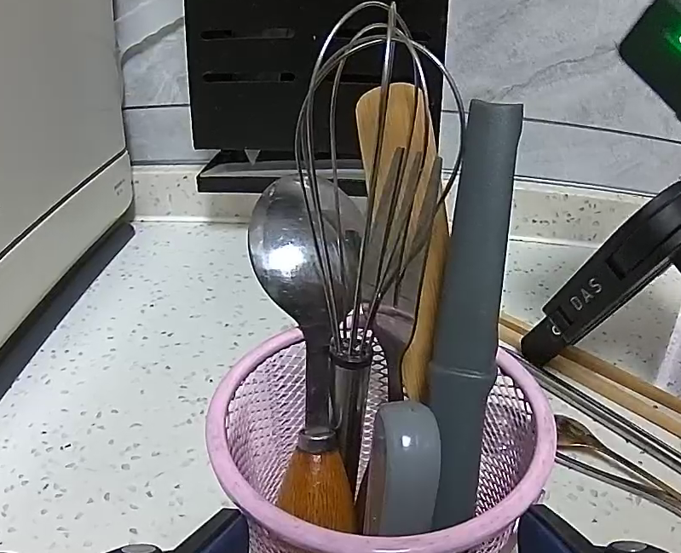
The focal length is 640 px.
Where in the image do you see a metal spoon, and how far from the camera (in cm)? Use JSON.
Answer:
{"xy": [293, 260], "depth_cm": 17.4}

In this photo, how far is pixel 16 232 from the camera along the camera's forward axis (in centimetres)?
32.3

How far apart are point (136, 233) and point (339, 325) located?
0.343m

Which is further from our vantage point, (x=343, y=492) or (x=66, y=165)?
(x=66, y=165)

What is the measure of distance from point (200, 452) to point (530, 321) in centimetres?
20.3

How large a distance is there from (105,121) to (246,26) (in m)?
0.123

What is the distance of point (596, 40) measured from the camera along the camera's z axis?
1.264ft

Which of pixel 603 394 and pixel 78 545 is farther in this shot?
pixel 603 394

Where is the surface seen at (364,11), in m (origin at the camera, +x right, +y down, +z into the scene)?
(0.012, -0.157, 0.351)

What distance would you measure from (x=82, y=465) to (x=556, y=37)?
1.248 ft

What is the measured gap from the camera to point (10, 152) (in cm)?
30.9

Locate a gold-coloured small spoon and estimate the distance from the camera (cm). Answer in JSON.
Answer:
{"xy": [577, 435], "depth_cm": 27.2}

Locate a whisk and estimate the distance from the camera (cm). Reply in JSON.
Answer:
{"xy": [378, 141], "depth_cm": 18.2}

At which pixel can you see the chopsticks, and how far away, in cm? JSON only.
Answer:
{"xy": [645, 391], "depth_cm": 29.8}

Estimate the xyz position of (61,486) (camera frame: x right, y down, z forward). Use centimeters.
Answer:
(-12.6, 8.9, 25.3)

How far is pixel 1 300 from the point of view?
0.312m

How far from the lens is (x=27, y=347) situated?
339 mm

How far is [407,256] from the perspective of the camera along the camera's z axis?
0.168 meters

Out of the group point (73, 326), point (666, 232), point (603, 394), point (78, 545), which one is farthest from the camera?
point (73, 326)

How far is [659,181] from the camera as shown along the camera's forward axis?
16.70 inches

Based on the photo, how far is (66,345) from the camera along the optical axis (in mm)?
348
